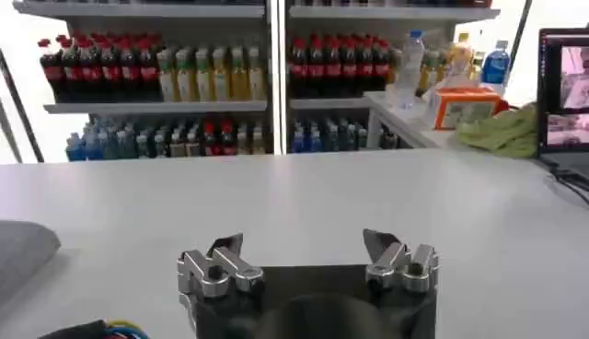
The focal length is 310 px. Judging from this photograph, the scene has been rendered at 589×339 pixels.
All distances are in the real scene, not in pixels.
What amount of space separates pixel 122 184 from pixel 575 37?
0.87m

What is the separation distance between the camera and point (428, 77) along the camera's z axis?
1331 millimetres

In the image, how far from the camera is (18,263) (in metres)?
0.31

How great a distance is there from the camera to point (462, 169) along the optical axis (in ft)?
1.85

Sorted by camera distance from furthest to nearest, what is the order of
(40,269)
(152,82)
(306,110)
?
1. (306,110)
2. (152,82)
3. (40,269)

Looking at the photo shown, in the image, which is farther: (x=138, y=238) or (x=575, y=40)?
(x=575, y=40)

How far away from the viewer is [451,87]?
0.79 m

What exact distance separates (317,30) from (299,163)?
1.14 meters

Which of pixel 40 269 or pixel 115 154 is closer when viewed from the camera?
pixel 40 269

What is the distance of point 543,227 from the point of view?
1.325 ft

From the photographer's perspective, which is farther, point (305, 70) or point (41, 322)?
point (305, 70)

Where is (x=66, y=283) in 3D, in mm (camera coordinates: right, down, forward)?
(-237, 110, 308)

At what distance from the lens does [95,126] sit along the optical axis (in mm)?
1447

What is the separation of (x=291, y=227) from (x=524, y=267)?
0.886 ft

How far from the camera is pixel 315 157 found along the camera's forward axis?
60.1cm

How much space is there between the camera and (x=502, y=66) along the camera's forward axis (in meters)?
0.84

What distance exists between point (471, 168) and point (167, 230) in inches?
20.91

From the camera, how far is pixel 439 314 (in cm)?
28.2

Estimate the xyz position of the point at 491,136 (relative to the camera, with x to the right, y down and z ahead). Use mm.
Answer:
(406, -80, 632)

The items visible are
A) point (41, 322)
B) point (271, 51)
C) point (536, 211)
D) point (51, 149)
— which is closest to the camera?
point (41, 322)

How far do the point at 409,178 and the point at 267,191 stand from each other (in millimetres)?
249

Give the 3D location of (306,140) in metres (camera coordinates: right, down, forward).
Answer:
(0.036, -0.158, 1.396)

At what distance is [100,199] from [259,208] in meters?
0.24
